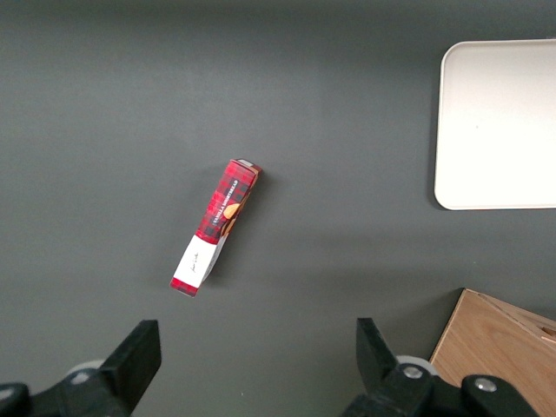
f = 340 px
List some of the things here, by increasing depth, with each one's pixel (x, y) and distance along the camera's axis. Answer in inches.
red and white box: [235, 185]; 18.7 in
wooden block: [484, 334]; 19.6 in
white tray: [496, 148]; 21.9 in

